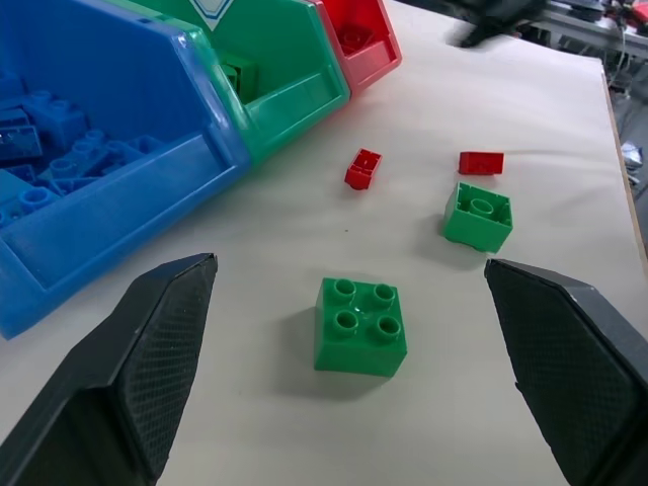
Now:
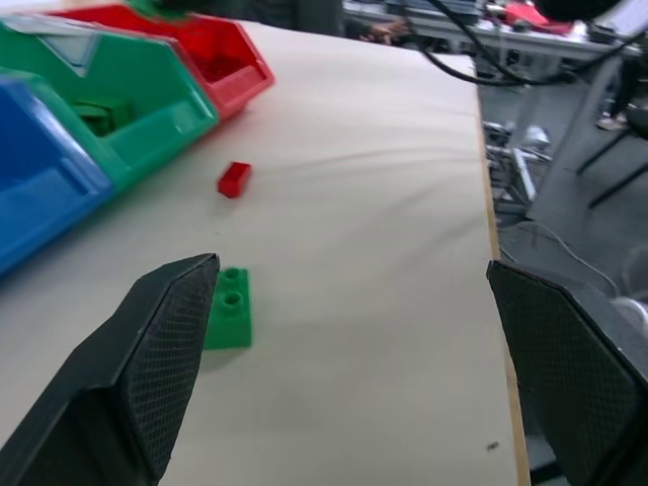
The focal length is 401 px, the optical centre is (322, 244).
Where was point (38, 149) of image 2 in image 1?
[181, 108]
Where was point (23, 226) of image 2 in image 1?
[168, 197]
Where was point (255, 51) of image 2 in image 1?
[388, 23]
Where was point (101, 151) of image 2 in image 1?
[244, 120]
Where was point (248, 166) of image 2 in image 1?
[379, 157]
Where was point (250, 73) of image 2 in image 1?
[382, 49]
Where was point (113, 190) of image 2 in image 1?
[250, 166]
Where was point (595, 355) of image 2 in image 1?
on the gripper
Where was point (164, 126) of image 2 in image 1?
[301, 98]
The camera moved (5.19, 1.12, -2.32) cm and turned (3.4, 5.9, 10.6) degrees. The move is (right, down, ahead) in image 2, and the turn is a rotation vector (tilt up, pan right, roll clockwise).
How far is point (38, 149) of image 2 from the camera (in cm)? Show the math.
Match in image 1: (181, 108)
Lens distortion: small
Without the rotation = (181, 108) rotated by (-3.4, -5.9, -10.6) degrees = (114, 161)
Shift in x = 114 − 38 = 76 px
Pixels from centre = 114 − 322 = -208 px
Depth = (focal length × move right − pixels from centre × move ahead) / shift = (401 × 5.19 − (-208) × (-2.32)) / 76 = (2081.19 − 482.56) / 76 = 1598.63 / 76 = 21.0 cm
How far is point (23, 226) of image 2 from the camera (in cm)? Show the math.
Match in image 1: (168, 197)
Lens distortion: small
Without the rotation = (168, 197) rotated by (-3.4, -5.9, -10.6) degrees = (115, 253)
Shift in x = 115 − 23 = 92 px
Pixels from centre = 115 − 322 = -207 px
Depth = (focal length × move right − pixels from centre × move ahead) / shift = (401 × 5.19 − (-207) × (-2.32)) / 92 = (2081.19 − 480.24) / 92 = 1600.95 / 92 = 17.4 cm
